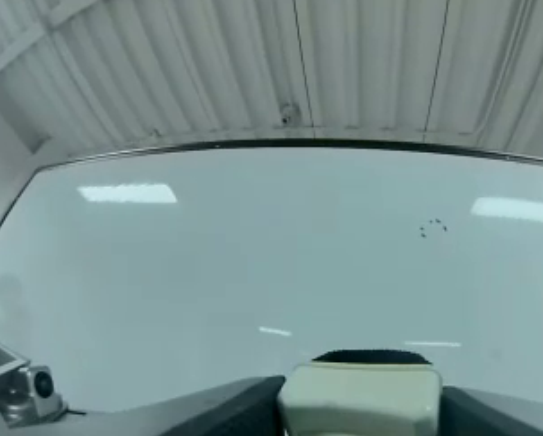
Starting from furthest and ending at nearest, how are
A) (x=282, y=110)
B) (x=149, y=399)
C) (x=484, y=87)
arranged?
(x=282, y=110)
(x=484, y=87)
(x=149, y=399)

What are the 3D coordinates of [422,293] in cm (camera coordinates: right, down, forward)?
(14.8, 7.6, 23.5)

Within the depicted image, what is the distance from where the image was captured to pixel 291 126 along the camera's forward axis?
1833 mm

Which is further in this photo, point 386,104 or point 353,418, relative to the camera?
point 386,104

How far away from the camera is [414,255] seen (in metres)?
0.261

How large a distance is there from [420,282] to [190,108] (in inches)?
80.29

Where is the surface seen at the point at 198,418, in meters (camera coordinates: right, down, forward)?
(-0.024, 0.053, 0.066)

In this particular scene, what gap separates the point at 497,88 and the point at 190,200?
5.480 feet

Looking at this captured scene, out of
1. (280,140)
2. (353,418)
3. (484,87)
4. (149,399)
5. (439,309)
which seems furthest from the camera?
(484,87)

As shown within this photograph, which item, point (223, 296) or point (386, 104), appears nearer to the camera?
point (223, 296)

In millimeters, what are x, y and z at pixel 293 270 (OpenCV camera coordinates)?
(22, 57, 299)

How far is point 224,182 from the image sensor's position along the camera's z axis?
0.417m

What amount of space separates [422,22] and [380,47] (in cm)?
24.8

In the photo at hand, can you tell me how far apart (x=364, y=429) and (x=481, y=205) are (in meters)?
0.322

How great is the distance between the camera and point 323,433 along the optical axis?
7.3 cm

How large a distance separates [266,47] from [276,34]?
0.098m

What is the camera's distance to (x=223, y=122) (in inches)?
77.82

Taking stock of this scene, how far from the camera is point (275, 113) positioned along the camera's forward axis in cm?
179.3

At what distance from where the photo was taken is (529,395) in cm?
13.7

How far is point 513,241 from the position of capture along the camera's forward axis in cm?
22.9

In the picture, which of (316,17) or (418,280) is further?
(316,17)

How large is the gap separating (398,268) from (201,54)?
179.4cm

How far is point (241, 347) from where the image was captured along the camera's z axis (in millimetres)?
263
